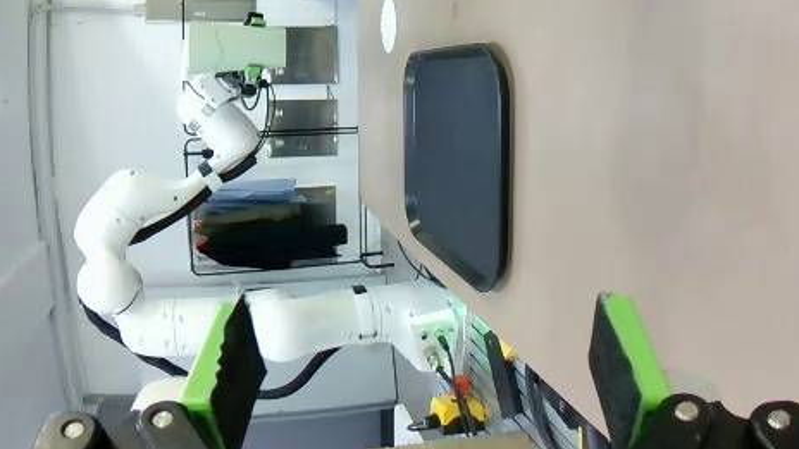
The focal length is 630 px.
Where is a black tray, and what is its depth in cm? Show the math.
Pixel: (455, 86)
Edges: (456, 47), (456, 272)
Apparent size = 272 - 47 = 225 px
True size ~ 26.4 cm
Distance = focal length * true size / apparent size = 630 * 26.4 / 225 = 73.9 cm
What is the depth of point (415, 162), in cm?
89.0
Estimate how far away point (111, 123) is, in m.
4.118
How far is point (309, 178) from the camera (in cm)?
449.0
